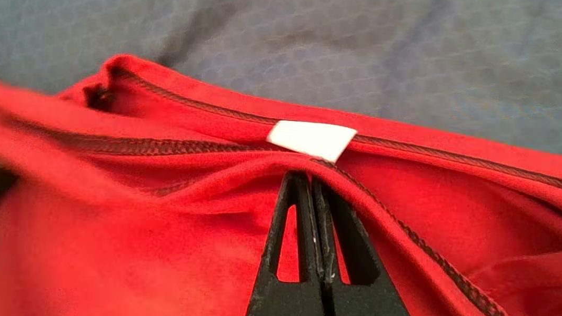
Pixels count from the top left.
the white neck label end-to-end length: 1.1 inches.
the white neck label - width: 0.5 inches.
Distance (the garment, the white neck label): 3.6 inches.
